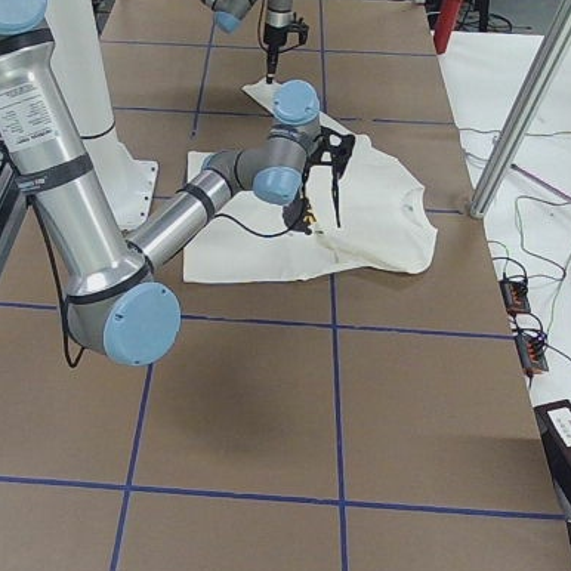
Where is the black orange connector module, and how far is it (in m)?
(515, 295), 1.379 m
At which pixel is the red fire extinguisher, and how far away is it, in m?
(448, 14), 2.005 m
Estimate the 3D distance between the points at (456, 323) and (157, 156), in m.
0.946
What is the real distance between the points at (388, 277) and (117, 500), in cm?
80.1
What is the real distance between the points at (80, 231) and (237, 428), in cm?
55.8
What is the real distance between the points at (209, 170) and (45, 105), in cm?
41.3
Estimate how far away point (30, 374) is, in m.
1.164
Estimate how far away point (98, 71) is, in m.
1.179
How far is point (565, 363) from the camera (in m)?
1.290
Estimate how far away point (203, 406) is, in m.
1.119
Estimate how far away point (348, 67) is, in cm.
187.1
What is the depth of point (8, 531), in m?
0.975
